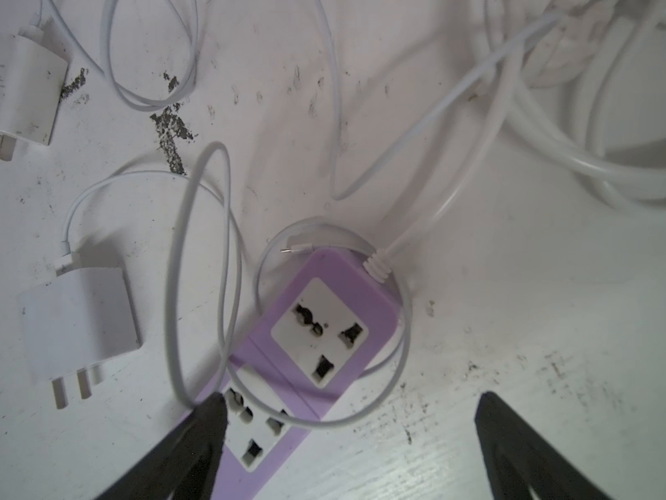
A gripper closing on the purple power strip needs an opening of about 0.065 m.
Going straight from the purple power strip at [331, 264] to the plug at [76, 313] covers 0.149 m.
